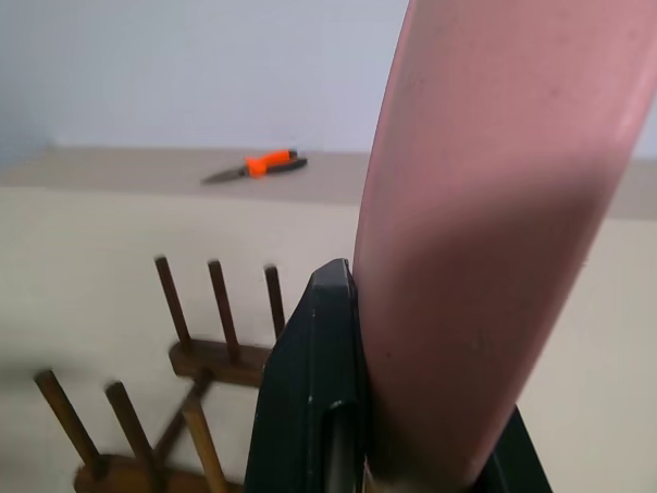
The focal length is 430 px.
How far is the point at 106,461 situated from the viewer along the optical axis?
227 mm

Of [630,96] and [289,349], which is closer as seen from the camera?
[630,96]

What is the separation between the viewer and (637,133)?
0.144 ft

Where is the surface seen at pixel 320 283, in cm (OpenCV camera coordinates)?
(-0.1, 0.7, 7.7)

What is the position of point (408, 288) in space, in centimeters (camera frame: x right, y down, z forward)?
(1.2, 0.6, 6.4)

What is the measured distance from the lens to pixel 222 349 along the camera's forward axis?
0.31 m

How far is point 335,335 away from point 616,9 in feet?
0.17

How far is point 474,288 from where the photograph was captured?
5.5 centimetres

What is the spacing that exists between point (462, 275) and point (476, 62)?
2.7 cm

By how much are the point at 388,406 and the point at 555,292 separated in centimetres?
2.9

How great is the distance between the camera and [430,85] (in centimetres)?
6.3

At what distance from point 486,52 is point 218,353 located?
11.30 inches

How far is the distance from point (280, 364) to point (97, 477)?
22.1 centimetres

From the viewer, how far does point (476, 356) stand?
2.25 inches

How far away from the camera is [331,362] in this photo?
0.206ft

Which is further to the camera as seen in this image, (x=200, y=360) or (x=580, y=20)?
(x=200, y=360)

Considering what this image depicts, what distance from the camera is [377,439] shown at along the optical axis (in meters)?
0.07

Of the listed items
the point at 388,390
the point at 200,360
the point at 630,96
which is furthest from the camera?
the point at 200,360

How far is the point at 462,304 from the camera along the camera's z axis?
5.7 centimetres

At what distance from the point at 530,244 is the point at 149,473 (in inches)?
8.82

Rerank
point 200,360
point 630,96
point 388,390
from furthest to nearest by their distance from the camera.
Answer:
point 200,360
point 388,390
point 630,96

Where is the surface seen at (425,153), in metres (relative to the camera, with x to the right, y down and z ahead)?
(0.014, -0.013, 0.063)
